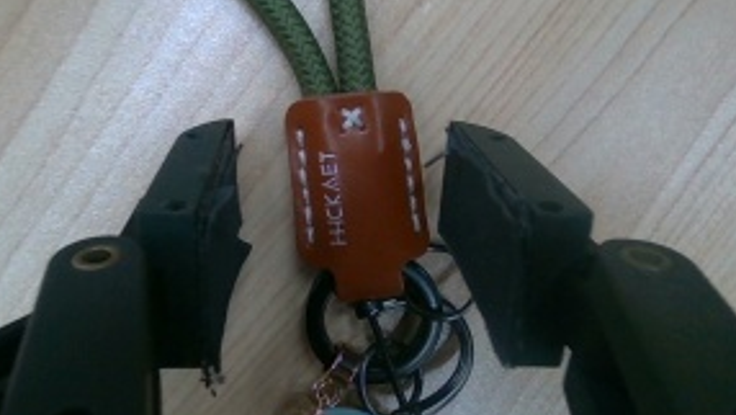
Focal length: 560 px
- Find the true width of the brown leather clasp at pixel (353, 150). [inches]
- 0.9in.
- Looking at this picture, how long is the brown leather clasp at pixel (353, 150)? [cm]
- 3.5cm.
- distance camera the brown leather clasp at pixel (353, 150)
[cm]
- 9.4cm.
